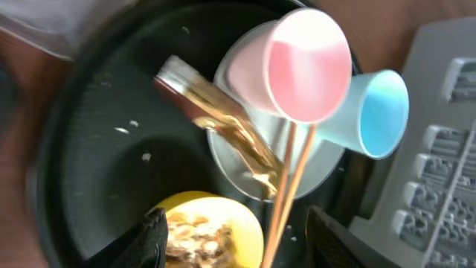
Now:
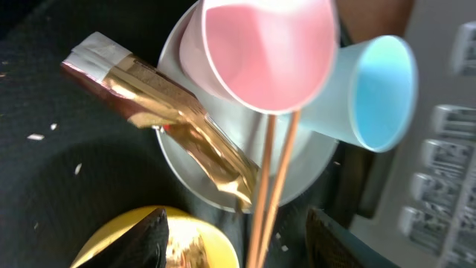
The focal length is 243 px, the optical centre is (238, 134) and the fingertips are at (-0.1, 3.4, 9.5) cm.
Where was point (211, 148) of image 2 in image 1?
[251, 147]
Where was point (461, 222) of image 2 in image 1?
[440, 229]
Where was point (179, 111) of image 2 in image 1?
[232, 117]
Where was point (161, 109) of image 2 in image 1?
[219, 114]
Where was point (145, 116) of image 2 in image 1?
[206, 119]
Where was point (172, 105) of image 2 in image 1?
[227, 112]
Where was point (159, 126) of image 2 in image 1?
[213, 127]
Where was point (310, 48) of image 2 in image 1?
[331, 77]
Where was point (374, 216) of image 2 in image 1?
[371, 217]
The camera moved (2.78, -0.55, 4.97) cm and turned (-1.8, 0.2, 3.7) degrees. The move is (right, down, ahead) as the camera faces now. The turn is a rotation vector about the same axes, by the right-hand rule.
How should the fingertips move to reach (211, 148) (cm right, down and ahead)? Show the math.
Same point in image 1: (251, 147)
Lens distortion: small
Corrected for the turn = (251, 147) rotated by (1.8, -0.2, -3.7) degrees = (251, 139)
Shift in x = 251 - 211 = 40 px
Pixels from centre = 251 - 238 = 13 px
Depth = (focal length * move right - pixels from centre * move ahead) / shift = (243 * 2.78 - 13 * 4.97) / 40 = (675.54 - 64.61) / 40 = 610.93 / 40 = 15.3 cm
Right of the camera = (x - centre x) * depth / focal length = (211 - 238) * 15.3 / 243 = -1.7 cm
Down from the camera = (y - centre y) * depth / focal length = (148 - 134) * 15.3 / 243 = 0.9 cm
Offset = (right, down, depth) - fingertips = (-1.7, 0.9, 15.3) - (-0.1, 3.4, 9.5) = (-1.6, -2.5, 5.8) cm
Between the fingers? no
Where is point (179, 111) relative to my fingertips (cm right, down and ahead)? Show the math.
Same point in image 1: (232, 117)
Lens distortion: small
Corrected for the turn = (232, 117) rotated by (1.8, -0.2, -3.7) degrees = (230, 110)
Shift in x = 230 - 179 = 51 px
Pixels from centre = 230 - 238 = -8 px
Depth = (focal length * move right - pixels from centre * move ahead) / shift = (243 * 2.78 - (-8) * 4.97) / 51 = (675.54 - (-39.76)) / 51 = 715.3 / 51 = 14.0 cm
Right of the camera = (x - centre x) * depth / focal length = (179 - 238) * 14.0 / 243 = -3.4 cm
Down from the camera = (y - centre y) * depth / focal length = (111 - 134) * 14.0 / 243 = -1.3 cm
Offset = (right, down, depth) - fingertips = (-3.4, -1.3, 14.0) - (-0.1, 3.4, 9.5) = (-3.3, -4.7, 4.5) cm
Between the fingers? no
